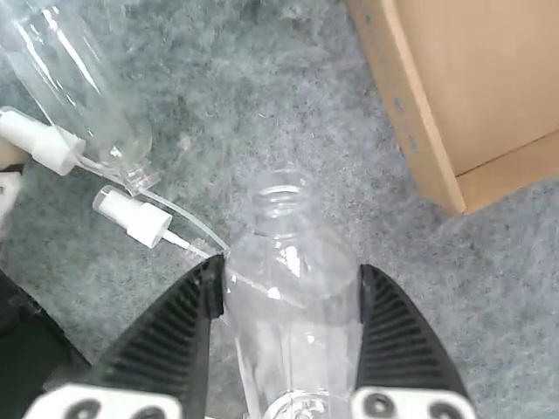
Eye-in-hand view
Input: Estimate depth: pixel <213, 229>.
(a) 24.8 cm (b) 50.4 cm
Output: (a)
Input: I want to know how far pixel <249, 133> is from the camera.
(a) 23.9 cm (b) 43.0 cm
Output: (a)
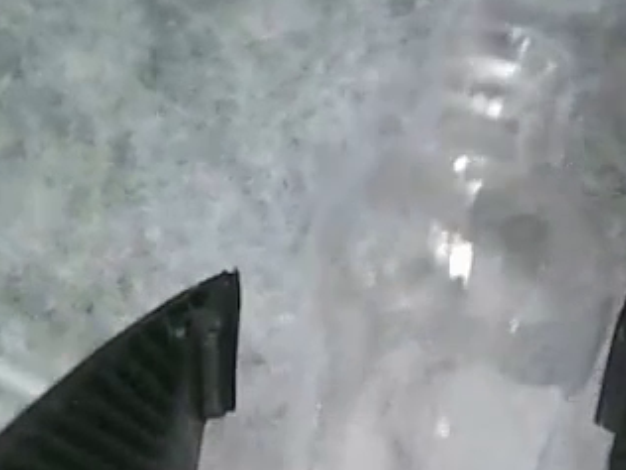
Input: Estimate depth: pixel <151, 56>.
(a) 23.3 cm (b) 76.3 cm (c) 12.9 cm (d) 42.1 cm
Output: (c)
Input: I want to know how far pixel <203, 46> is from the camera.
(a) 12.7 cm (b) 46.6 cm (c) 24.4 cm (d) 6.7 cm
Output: (a)
